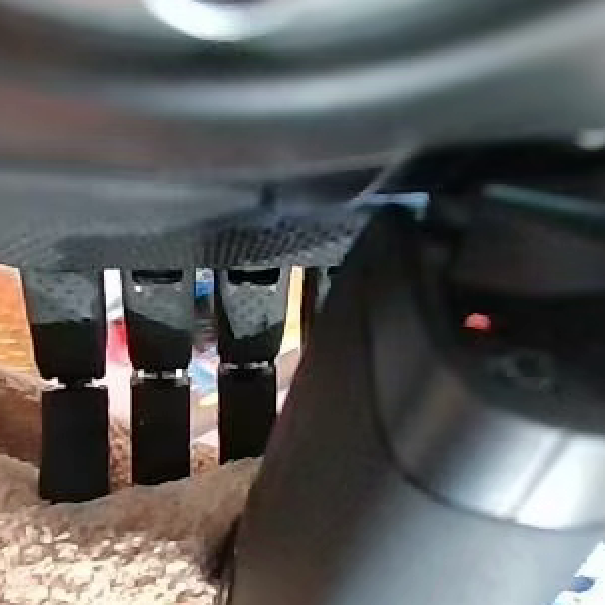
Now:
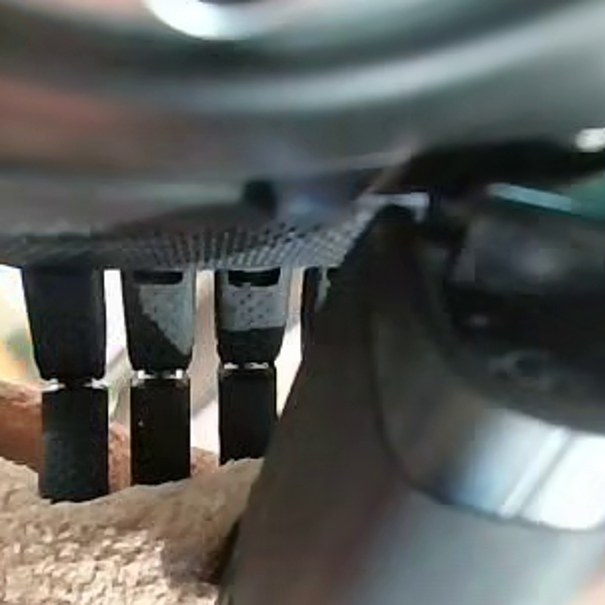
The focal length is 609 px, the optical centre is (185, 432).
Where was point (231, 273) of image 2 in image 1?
on the gripper
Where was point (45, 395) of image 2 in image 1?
on the gripper
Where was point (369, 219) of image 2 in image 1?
on the gripper
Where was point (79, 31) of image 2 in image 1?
on the gripper
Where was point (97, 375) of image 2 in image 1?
on the gripper
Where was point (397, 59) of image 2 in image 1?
on the gripper
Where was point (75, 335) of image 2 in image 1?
on the gripper
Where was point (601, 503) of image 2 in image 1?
on the gripper
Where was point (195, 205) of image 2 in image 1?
on the gripper
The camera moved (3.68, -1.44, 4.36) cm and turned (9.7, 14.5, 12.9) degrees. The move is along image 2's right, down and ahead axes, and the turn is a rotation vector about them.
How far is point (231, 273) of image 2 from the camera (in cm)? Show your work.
Match in image 1: it moves with the camera, so can't triangulate
Depth ≈ 12.6 cm
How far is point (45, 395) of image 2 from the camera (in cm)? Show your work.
Match in image 1: it moves with the camera, so can't triangulate
Depth ≈ 11.9 cm
